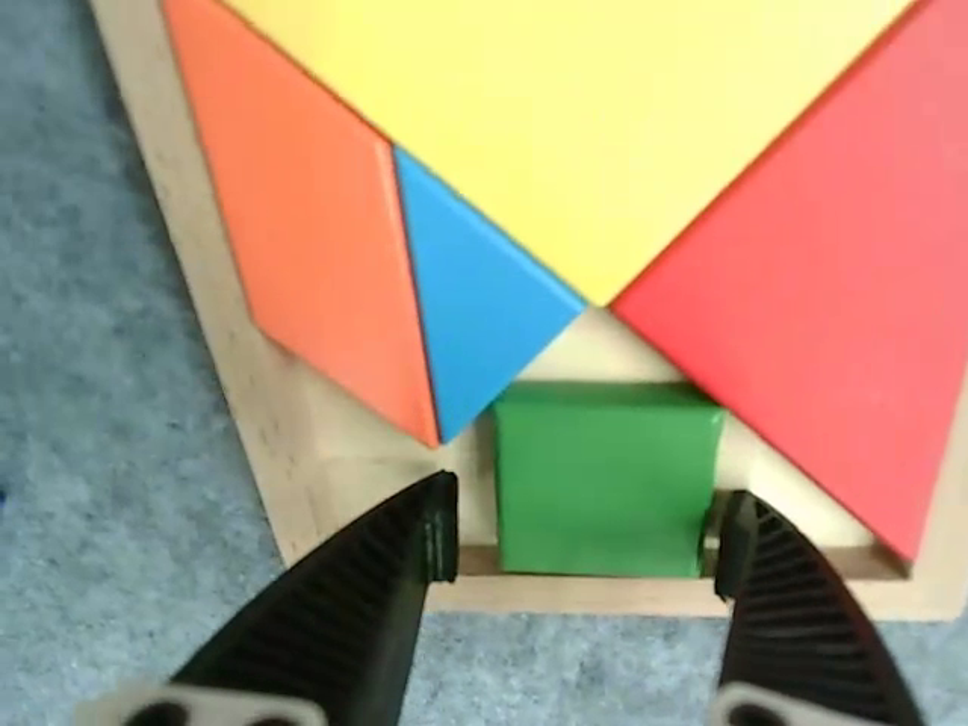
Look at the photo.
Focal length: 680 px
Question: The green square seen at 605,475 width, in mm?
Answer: 35

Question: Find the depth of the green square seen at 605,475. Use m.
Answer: 0.107

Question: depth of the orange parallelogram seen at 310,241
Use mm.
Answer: 94

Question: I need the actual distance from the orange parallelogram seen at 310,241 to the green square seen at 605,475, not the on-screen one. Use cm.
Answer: 5.6

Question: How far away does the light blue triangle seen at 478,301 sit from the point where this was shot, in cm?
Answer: 9.5

